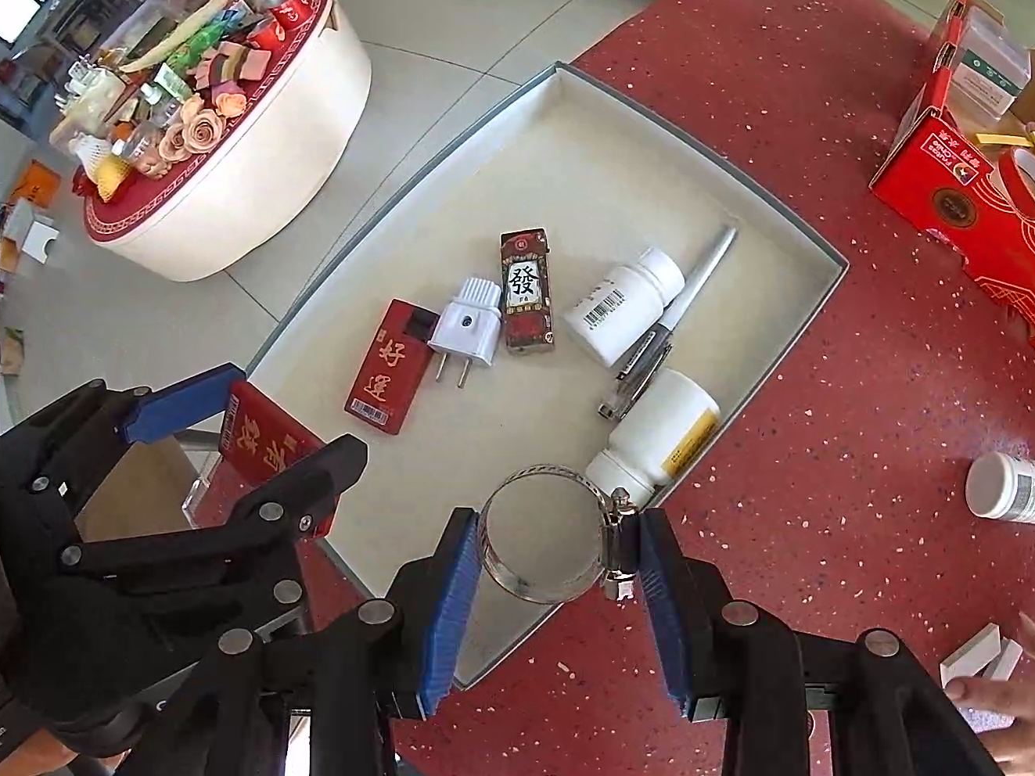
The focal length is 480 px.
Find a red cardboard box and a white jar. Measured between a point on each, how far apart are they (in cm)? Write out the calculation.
Red cardboard box: pixel (939, 181), depth ≈ 19.6 cm
White jar: pixel (634, 294), depth ≈ 21.9 cm
Gap in the image plane ≈ 20.3 cm
Depth gap = 21.9 - 19.6 = 2.3 cm
Total distance = sqrt(gap in the image plane^2 + depth gap^2) = sqrt(20.3^2 + 2.3^2) = 20.4 cm
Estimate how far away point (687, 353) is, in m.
0.246
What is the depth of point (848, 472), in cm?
23.1
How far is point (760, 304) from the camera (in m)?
0.244
